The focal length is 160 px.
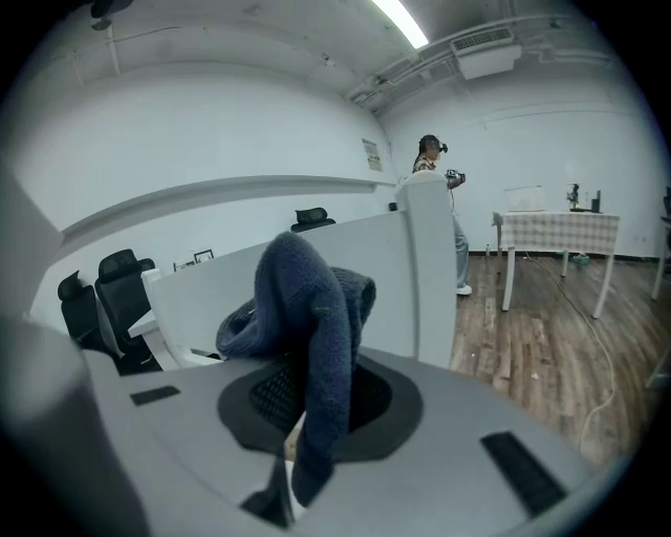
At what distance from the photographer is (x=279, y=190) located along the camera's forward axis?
4.801 feet

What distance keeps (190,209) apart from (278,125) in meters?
1.179

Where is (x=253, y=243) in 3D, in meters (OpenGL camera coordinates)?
(-0.692, 0.217, -1.341)

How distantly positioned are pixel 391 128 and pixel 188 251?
3683 mm

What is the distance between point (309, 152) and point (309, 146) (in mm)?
86

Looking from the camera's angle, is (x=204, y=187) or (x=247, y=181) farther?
(x=247, y=181)

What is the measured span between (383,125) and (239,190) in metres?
3.071

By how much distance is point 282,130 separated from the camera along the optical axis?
4.229 ft

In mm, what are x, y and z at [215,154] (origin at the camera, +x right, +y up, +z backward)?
(-923, 912, -951)

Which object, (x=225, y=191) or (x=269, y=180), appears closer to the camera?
(x=225, y=191)

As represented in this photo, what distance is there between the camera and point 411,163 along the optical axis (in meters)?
2.397

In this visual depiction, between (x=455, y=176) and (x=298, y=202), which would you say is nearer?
(x=455, y=176)

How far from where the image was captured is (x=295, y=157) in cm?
140.3

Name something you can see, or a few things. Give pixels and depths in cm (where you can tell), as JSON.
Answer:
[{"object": "person", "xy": [462, 258]}, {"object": "cloth", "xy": [309, 314], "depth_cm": 5.8}, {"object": "white backrest", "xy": [388, 278]}]

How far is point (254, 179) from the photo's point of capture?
1.233 m

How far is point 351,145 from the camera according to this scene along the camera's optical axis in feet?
6.329

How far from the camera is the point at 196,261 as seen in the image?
1055 millimetres

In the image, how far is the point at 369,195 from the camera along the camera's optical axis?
2.370 meters
